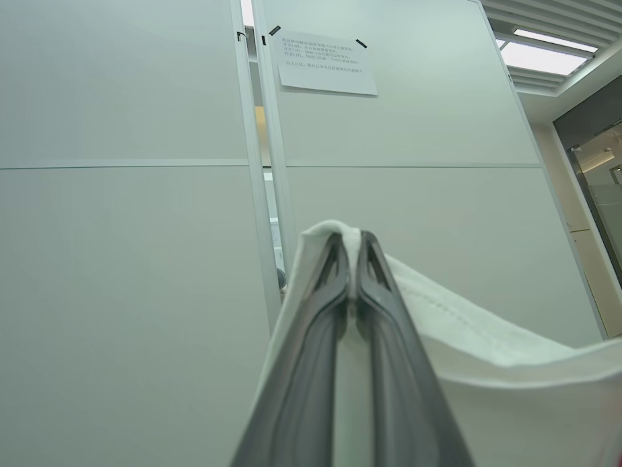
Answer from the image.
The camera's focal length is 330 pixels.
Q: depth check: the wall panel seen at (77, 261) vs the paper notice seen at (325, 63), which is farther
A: paper notice
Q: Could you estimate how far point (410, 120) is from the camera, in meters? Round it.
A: 1.06
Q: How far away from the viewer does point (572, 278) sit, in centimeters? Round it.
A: 106
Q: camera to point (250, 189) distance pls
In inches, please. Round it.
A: 32
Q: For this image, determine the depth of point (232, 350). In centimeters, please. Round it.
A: 69
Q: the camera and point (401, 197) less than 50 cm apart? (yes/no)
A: No.
